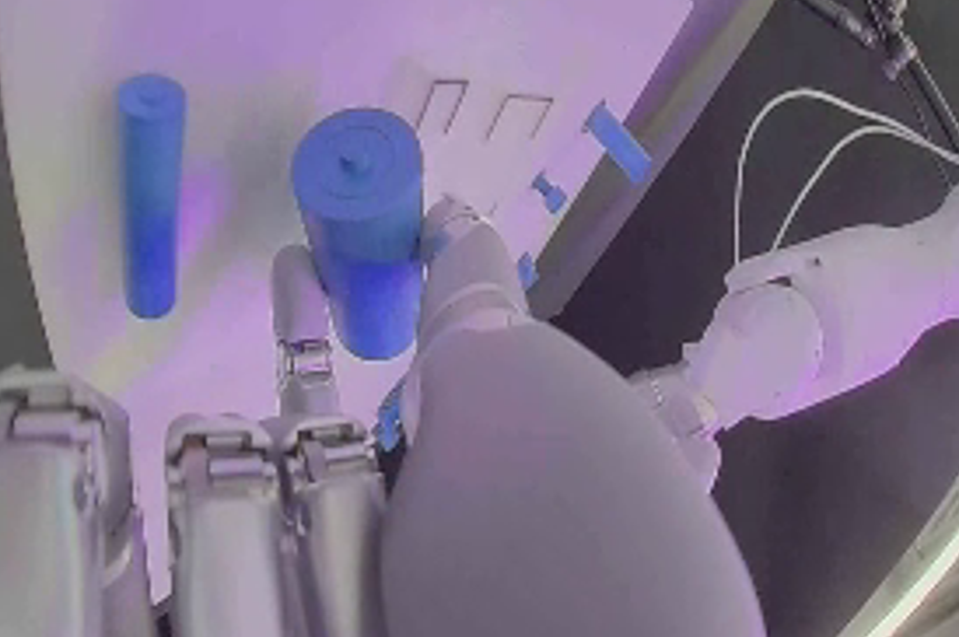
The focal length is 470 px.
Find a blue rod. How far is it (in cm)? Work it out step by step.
Position in the image: (152, 187)
Opposite edges: (152, 75), (152, 320)
Apparent span = 320 - 75 = 245 px
Real span: about 4.8 cm
Distance = focal length * real span / apparent span = 470 * 4.8 / 245 = 9.2 cm
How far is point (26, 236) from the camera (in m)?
0.086
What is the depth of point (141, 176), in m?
0.082
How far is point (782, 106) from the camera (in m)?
0.543
